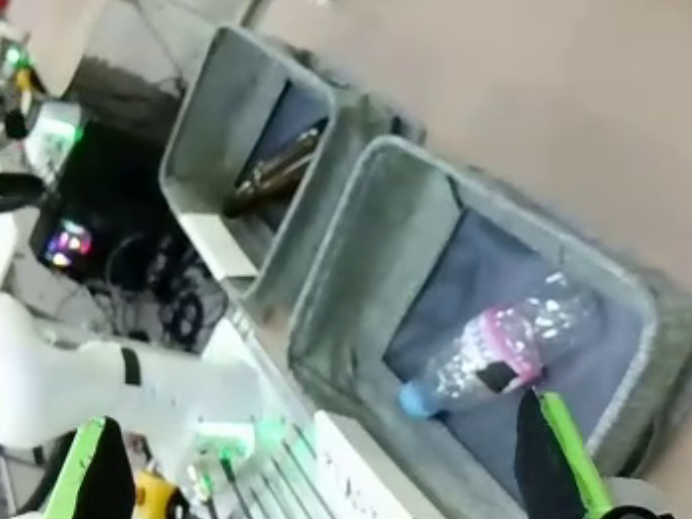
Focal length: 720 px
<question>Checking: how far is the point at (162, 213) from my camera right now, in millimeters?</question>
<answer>Around 2262 millimeters.</answer>
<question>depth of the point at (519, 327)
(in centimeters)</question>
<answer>Around 50.1 centimeters.</answer>
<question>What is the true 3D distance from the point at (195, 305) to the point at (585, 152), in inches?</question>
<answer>Around 82.3 inches.</answer>
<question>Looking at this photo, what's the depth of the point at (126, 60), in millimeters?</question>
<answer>Around 2093 millimeters.</answer>
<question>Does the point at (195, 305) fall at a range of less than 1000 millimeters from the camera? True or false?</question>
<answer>False.</answer>
